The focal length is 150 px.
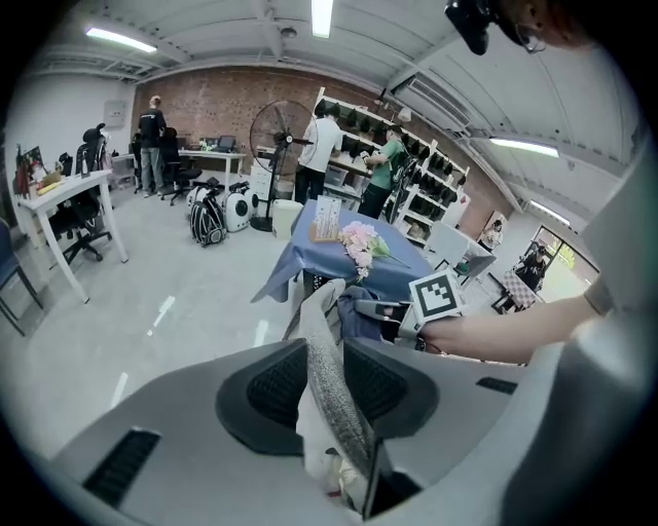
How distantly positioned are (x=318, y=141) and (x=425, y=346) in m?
2.072

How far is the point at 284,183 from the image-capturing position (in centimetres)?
245.6

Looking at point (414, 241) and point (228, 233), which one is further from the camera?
point (414, 241)

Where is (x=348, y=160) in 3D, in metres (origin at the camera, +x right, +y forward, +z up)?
(0.349, 2.131, 1.604)

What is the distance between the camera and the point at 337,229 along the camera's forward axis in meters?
0.524

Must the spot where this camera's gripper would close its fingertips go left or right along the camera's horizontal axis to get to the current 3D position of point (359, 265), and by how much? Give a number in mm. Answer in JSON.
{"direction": "right", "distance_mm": 89}

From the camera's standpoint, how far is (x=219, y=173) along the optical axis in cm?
247.6

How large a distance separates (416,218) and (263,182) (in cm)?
292.8

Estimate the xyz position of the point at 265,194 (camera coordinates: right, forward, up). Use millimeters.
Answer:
(-1042, 2484, 1216)

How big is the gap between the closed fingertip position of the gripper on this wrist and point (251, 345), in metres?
0.861

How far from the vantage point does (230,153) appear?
2098 millimetres

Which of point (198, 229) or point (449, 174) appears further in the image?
point (449, 174)

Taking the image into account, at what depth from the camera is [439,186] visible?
7.708 ft

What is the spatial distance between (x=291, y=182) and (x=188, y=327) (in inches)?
102.12

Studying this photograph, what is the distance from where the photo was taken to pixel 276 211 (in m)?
1.554

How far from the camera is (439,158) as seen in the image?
6.684 ft

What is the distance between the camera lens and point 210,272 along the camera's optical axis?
1049mm

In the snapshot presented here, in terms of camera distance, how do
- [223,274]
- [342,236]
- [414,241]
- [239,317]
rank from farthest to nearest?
[414,241], [223,274], [239,317], [342,236]

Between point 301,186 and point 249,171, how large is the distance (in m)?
1.500

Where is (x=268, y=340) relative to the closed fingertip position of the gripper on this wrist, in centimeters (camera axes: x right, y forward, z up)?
(-33.1, 69.8, -38.6)

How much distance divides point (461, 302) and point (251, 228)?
1.951m

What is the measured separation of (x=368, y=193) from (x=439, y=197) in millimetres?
1980

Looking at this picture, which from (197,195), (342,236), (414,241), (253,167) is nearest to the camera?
(342,236)

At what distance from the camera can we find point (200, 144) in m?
2.002

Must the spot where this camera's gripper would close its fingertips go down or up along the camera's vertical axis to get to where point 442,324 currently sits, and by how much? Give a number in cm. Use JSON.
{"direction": "down", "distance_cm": 3.2}

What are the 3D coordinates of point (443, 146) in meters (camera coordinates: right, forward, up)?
(2.541, 2.374, 2.539)

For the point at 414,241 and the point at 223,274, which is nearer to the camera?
the point at 223,274
